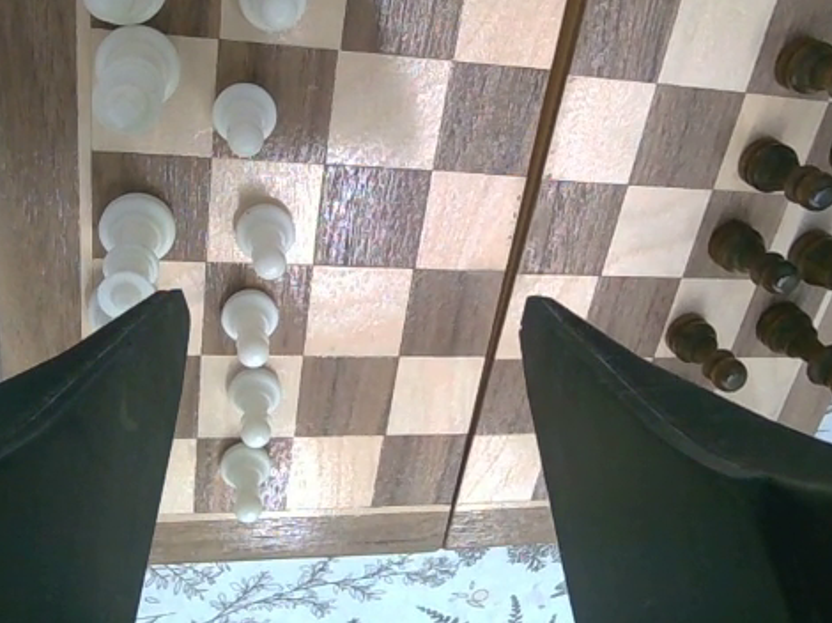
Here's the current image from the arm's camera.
**Question:** Which direction and how far sideways to align the fingertips with the dark pawn near column 691, row 333 (inches)?
**Answer:** right: 4.2 inches

**Question:** Please tell me the depth of the dark pawn near column 691, row 333 as seen from the camera. Report lengths in inches.
**Answer:** about 9.7 inches

